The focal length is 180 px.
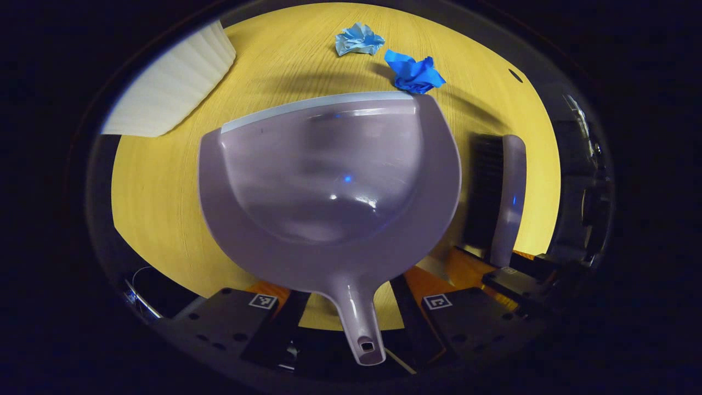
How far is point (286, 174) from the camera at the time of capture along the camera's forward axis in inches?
4.92

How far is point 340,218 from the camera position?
0.13m

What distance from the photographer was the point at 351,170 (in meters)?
0.13

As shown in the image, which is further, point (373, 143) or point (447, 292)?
point (373, 143)

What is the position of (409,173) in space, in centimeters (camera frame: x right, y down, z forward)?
(4.5, -2.3, 13.0)

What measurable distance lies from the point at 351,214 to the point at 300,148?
6.8 centimetres

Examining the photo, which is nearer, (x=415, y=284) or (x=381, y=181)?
(x=415, y=284)

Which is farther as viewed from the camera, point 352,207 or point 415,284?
point 352,207

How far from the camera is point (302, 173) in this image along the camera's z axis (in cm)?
12.6

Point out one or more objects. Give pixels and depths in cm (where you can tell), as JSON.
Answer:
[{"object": "lilac dustpan", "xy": [329, 181], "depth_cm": 12.9}, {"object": "white ribbed garbage bin", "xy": [170, 90]}, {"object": "yellow wooden table", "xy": [164, 192]}, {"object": "broom", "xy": [507, 192]}]

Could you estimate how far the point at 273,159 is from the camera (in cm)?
12.1

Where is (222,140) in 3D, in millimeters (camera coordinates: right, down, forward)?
(-108, -57, 111)

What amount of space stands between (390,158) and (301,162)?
0.07 m

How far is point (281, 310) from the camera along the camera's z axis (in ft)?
0.23

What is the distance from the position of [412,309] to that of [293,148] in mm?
143

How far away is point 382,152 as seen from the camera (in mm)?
126

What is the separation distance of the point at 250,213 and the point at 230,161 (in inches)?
2.06

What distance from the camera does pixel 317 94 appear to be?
0.392 feet
